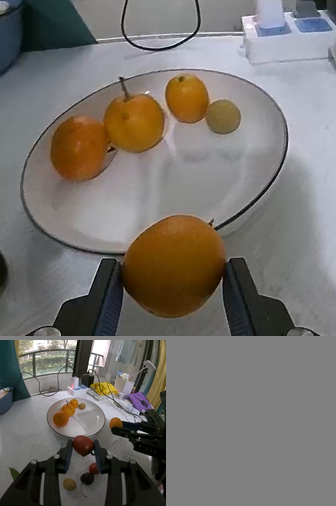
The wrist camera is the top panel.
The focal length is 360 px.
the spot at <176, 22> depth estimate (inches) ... 73
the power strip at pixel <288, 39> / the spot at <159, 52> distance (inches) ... 6
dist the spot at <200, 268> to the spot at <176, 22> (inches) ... 75
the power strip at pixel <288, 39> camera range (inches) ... 12
